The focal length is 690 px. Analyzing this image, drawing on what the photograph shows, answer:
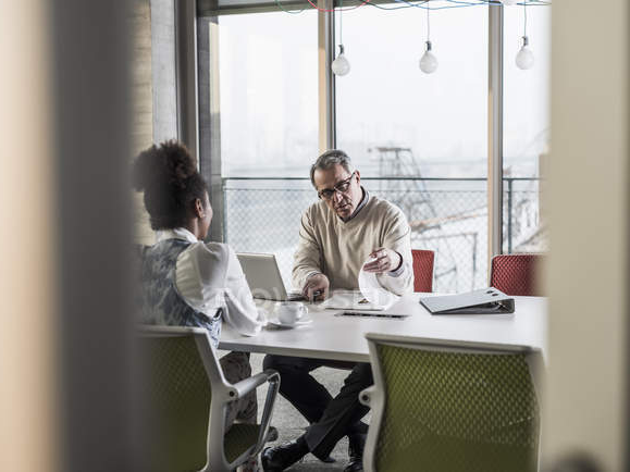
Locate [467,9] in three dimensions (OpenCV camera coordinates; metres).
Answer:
(1.01, -1.50, 4.60)

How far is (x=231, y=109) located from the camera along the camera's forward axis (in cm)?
537

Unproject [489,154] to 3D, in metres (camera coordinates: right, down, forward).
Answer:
(1.17, -0.55, 4.68)

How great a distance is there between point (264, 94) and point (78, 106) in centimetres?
507

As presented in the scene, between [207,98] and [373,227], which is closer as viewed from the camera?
[373,227]

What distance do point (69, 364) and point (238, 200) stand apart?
5.20 metres

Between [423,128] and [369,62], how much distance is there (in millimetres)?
624

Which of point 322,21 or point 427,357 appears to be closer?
point 427,357

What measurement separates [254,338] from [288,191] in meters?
3.10

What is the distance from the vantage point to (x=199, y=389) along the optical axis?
6.22 feet

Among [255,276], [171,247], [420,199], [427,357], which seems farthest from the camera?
[420,199]

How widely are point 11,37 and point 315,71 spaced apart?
16.4ft

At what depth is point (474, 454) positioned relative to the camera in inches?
65.2

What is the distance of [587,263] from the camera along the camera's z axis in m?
0.24

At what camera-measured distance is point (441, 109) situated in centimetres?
466

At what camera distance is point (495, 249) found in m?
4.78

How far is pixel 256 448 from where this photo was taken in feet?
6.86

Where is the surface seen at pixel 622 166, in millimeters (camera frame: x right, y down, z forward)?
(102, -23, 231)

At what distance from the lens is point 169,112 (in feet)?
17.6

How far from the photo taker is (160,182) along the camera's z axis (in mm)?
2001

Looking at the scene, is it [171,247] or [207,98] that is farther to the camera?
[207,98]

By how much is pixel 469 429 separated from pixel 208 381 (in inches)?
27.7

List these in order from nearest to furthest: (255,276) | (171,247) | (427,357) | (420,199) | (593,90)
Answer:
(593,90)
(427,357)
(171,247)
(255,276)
(420,199)
